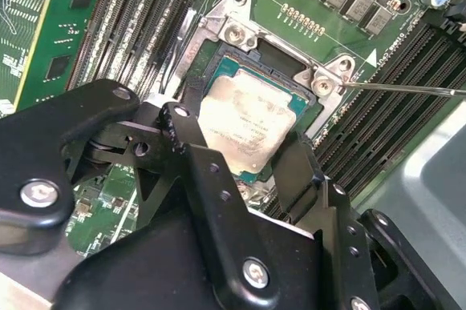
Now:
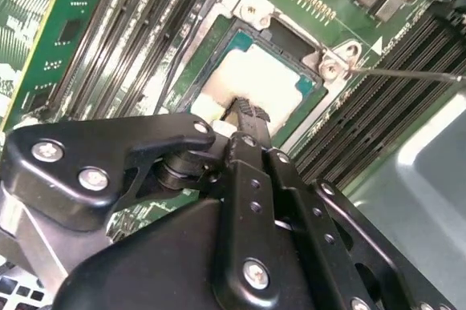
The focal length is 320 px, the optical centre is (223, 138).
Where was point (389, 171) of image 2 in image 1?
[395, 184]
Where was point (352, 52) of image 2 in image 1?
[345, 66]
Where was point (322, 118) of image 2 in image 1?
[320, 134]
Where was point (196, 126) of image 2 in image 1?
moved
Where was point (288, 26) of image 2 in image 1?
[276, 46]
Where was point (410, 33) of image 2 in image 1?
[405, 43]
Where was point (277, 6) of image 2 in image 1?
[263, 27]
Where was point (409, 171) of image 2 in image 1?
[416, 185]
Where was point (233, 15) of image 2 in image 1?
[218, 39]
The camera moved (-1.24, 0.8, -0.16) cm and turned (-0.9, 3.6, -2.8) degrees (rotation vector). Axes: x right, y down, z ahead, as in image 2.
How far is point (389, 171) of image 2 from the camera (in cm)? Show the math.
In image 1: (395, 184)
Lens distortion: small
Without the rotation = (395, 184) rotated by (0.9, -3.6, 2.8) degrees = (367, 185)
Shift in x = 367 − 389 = -22 px
Pixels from centre = 367 − 223 = 144 px
Depth = (focal length × move right − pixels from centre × move ahead) / shift = (320 × (-1.24) − 144 × (-0.16)) / (-22) = (-396.8 − (-23.04)) / (-22) = -373.76 / (-22) = 17.0 cm
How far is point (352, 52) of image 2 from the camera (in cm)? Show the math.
In image 1: (345, 66)
Lens distortion: small
Without the rotation = (345, 66) rotated by (0.9, -3.6, 2.8) degrees = (326, 68)
Shift in x = 326 − 352 = -26 px
Pixels from centre = 326 − 223 = 103 px
Depth = (focal length × move right − pixels from centre × move ahead) / shift = (320 × (-1.24) − 103 × (-0.16)) / (-26) = (-396.8 − (-16.48)) / (-26) = -380.32 / (-26) = 14.6 cm
